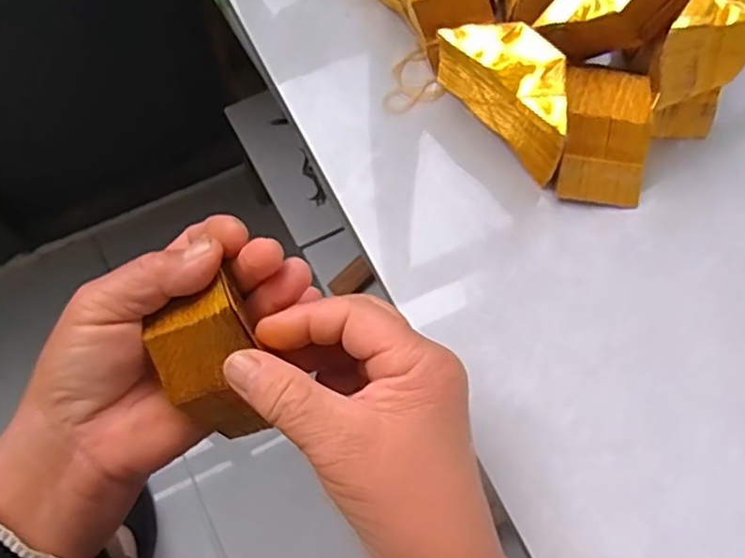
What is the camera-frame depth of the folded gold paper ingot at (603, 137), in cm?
35.5
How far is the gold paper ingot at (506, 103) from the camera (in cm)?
35.6
